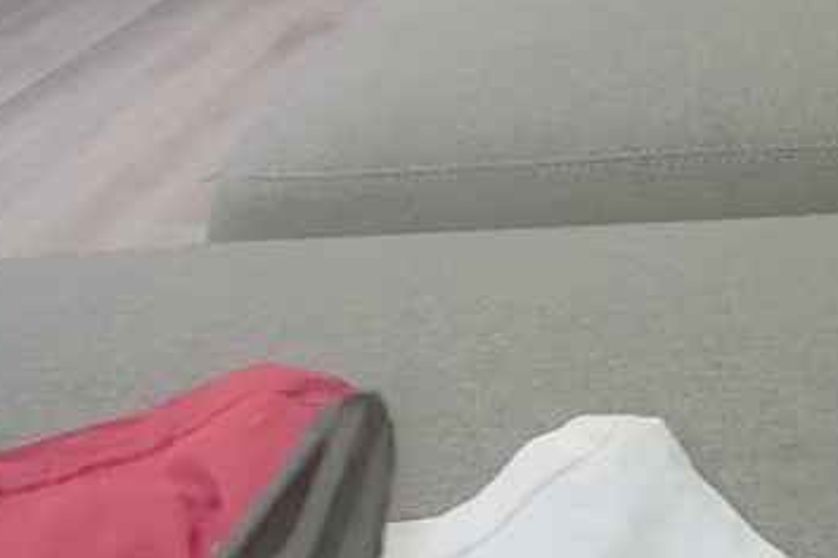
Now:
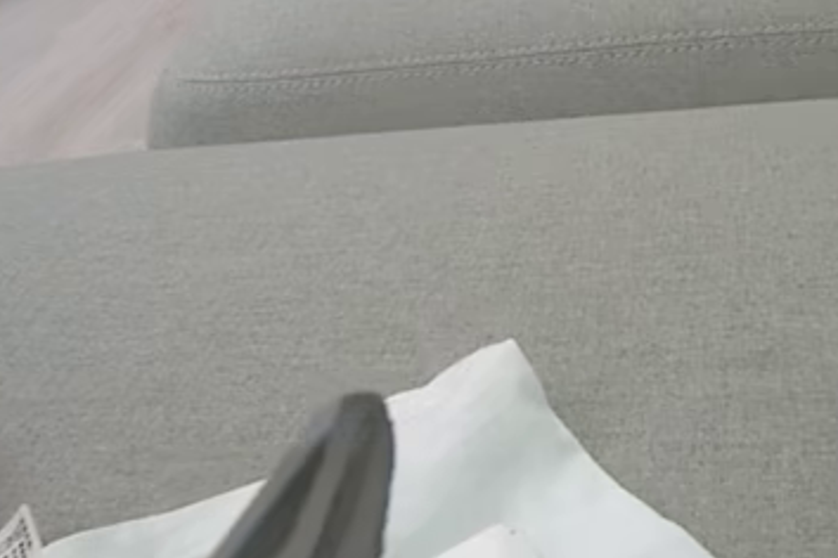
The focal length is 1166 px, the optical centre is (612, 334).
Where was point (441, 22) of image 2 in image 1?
[489, 130]
